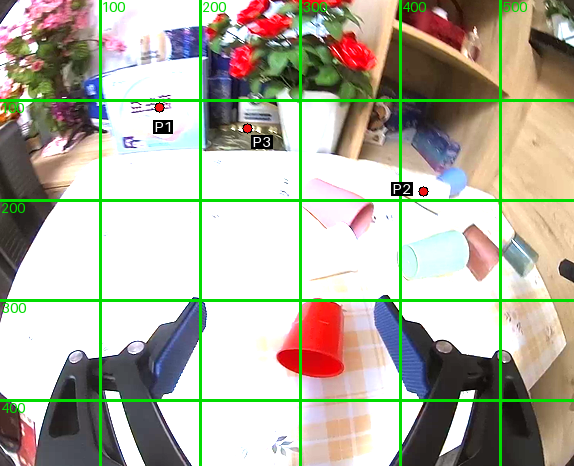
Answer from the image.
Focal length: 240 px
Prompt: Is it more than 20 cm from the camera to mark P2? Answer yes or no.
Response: yes

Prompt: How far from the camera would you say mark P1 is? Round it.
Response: About 46 cm from the camera.

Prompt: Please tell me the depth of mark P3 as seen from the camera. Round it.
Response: Roughly 67 cm.

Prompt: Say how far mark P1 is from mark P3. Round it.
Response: Just about 28 cm.

